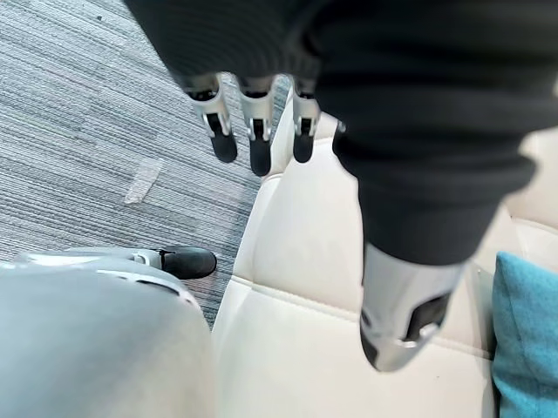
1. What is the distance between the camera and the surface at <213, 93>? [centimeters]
It's about 12.5cm away.
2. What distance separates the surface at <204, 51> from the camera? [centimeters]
About 6.5cm from the camera.
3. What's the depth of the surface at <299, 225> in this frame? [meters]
I'd say 0.304m.
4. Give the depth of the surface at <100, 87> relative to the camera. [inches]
I'd say 22.4in.
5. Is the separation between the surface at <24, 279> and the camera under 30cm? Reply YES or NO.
YES
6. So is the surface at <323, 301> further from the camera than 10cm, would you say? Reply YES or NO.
YES
